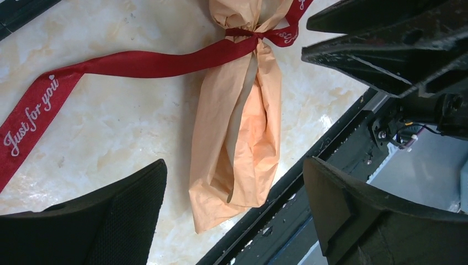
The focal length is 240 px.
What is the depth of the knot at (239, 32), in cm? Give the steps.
Real size ≈ 3.5 cm
Opposite edges: (225, 31), (263, 34)
Size in pixels = √((263 - 225)² + (34 - 31)²) = 38 px
Distance = focal length × real size / size in pixels = 240 × 3.5 / 38 = 22.1 cm
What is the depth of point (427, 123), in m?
0.408
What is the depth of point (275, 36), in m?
0.226
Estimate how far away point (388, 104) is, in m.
0.418
